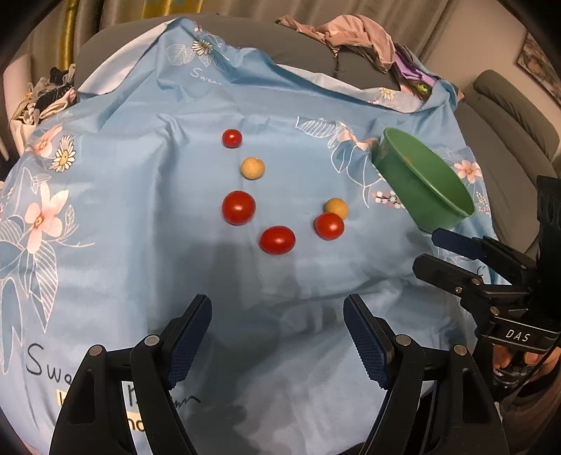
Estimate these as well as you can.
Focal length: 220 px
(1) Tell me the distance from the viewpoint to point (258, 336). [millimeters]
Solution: 118 mm.
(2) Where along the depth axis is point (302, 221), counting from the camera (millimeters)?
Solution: 225 mm.
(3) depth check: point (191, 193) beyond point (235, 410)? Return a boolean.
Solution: True
